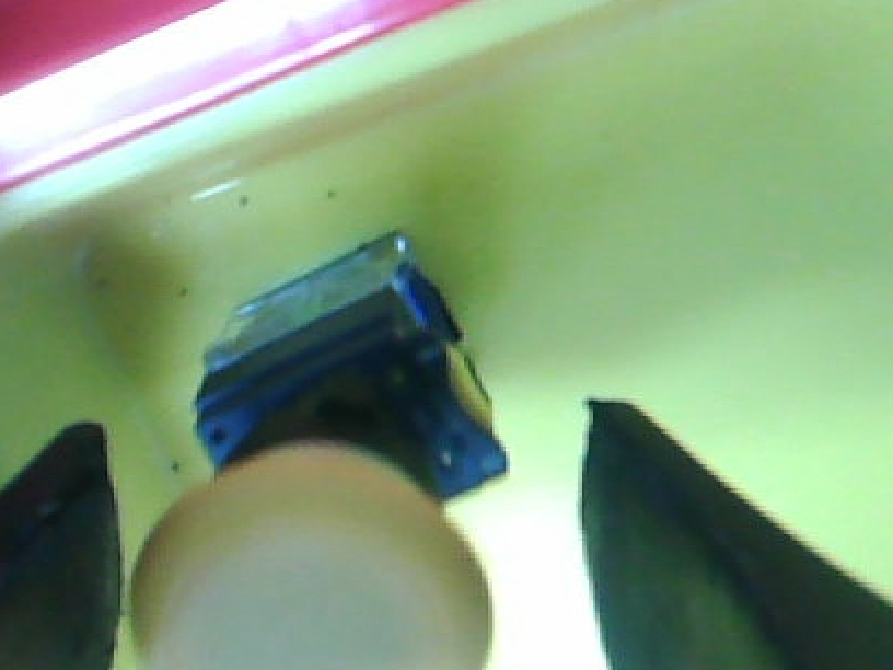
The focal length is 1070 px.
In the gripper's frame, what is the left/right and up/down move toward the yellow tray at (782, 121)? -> right by 0.065 m / up by 0.024 m
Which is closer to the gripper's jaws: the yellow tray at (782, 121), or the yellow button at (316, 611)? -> the yellow button
